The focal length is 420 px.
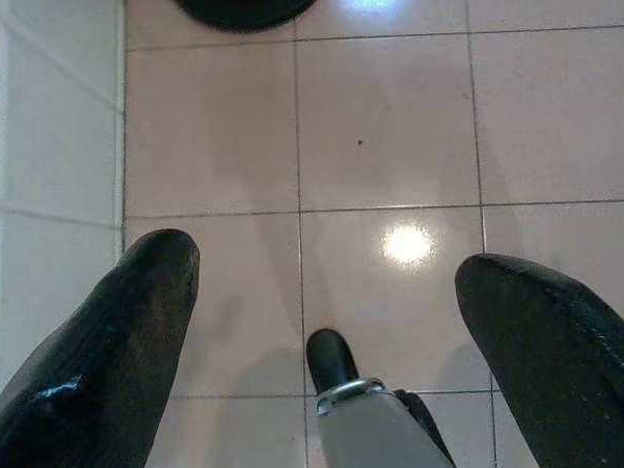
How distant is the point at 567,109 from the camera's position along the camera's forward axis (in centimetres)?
66.0

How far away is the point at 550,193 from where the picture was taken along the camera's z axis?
65.2 cm

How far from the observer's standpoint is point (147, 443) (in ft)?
0.243

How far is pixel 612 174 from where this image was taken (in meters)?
0.650

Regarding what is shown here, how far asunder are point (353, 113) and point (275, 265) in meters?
0.267

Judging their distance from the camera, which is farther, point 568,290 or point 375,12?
point 375,12

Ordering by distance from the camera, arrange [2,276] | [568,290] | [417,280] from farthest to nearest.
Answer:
1. [417,280]
2. [2,276]
3. [568,290]

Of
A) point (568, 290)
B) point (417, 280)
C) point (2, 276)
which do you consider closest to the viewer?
point (568, 290)

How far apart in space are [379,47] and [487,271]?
659mm

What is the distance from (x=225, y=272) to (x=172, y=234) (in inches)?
22.46

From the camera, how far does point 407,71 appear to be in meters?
0.669

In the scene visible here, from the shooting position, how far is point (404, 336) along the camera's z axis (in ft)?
2.106

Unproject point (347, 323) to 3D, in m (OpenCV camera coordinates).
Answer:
(0.053, 0.136, 0.646)

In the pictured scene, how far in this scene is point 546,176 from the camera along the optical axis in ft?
2.145

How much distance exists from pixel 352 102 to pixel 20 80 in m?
0.437

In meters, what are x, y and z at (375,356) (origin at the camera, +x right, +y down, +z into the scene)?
(0.095, 0.185, 0.641)

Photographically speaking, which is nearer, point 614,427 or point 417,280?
point 614,427

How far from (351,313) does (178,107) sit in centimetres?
42.5

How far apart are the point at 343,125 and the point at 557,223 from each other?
1.184 ft

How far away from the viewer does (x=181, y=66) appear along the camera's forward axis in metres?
0.677

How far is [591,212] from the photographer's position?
2.126 ft

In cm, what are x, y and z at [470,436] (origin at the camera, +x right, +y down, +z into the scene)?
(23.1, 29.5, 61.9)

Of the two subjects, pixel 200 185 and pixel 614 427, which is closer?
pixel 614 427
